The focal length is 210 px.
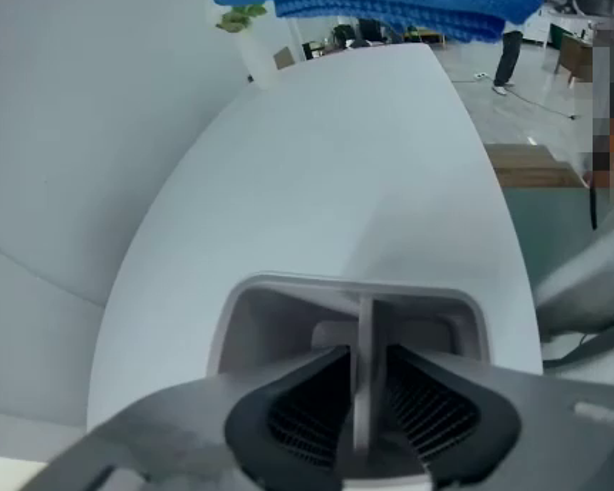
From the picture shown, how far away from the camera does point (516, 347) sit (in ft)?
0.31

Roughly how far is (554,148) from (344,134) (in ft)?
5.60

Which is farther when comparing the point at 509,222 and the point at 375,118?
the point at 375,118

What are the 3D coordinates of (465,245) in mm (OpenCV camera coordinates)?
(127, 1, 144)

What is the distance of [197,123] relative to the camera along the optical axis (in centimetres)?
67.4

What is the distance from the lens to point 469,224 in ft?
0.49

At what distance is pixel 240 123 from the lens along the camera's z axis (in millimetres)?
463

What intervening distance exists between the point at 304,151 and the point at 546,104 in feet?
7.60

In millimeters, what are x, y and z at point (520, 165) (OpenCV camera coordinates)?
(878, -345, 590)

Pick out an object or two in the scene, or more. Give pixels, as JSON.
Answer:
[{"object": "box", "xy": [257, 309]}]

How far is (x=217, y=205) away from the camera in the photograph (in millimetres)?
319

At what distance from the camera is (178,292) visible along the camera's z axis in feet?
0.89

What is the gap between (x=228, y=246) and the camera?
0.870ft

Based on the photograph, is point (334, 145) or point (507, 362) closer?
point (507, 362)

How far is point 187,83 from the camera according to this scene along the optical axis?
2.005ft

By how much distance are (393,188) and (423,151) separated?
6.6cm

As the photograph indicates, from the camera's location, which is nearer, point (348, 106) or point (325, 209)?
point (325, 209)

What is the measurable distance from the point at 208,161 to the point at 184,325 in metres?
0.32
